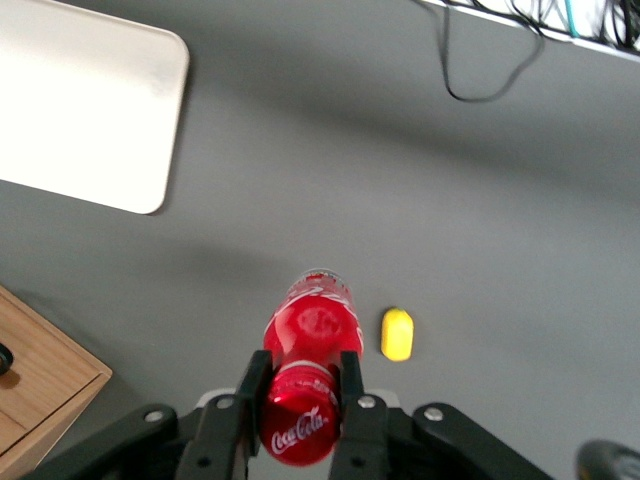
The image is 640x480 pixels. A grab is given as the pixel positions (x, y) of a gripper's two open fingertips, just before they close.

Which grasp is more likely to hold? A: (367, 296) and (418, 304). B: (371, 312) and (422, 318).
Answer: B

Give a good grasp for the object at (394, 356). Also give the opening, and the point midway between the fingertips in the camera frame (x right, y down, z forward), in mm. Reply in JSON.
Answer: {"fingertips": [[375, 329], [415, 332]], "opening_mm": 63, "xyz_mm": [110, 142, 604]}

